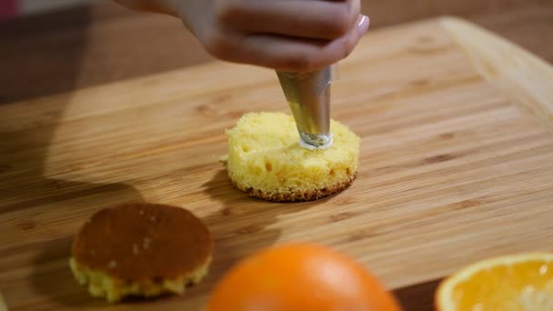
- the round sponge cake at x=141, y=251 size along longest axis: 2.5 inches
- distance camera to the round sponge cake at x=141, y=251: 19.6 inches
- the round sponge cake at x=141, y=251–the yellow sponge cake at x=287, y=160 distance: 3.9 inches
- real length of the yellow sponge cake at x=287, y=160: 2.6 inches
